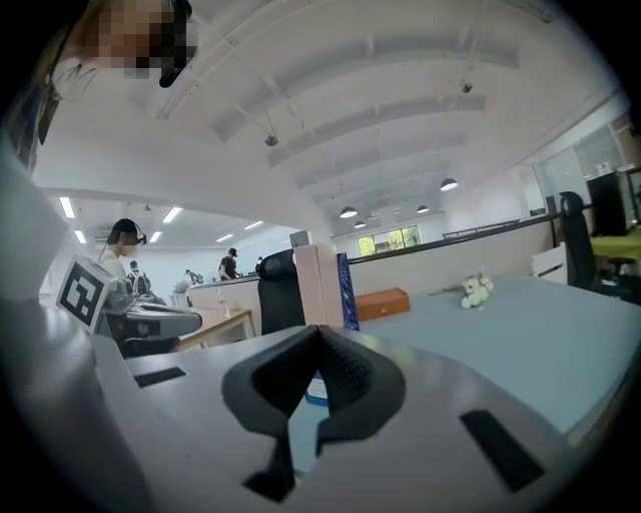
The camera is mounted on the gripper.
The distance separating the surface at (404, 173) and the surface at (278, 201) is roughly 3.9 meters.
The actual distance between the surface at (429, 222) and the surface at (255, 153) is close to 6.2 meters.
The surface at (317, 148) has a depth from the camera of 3.2 meters.
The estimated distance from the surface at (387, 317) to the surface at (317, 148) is 3.8 meters.
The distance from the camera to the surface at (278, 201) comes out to 3.8 meters.
